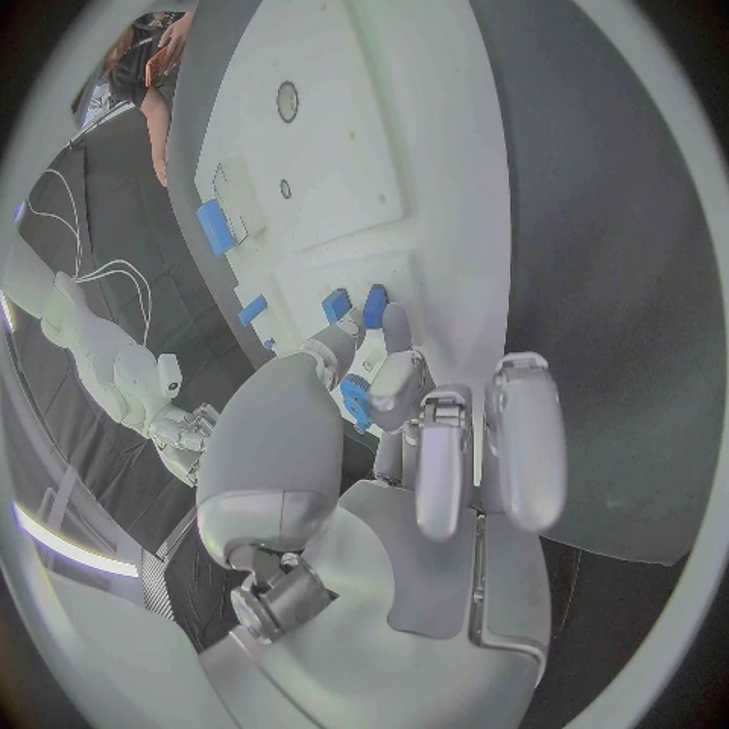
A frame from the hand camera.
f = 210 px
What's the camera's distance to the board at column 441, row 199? About 0.082 m.
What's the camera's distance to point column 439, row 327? About 0.126 m.
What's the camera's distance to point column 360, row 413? About 0.245 m.
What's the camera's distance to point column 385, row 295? About 0.125 m.
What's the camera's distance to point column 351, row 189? About 0.097 m.
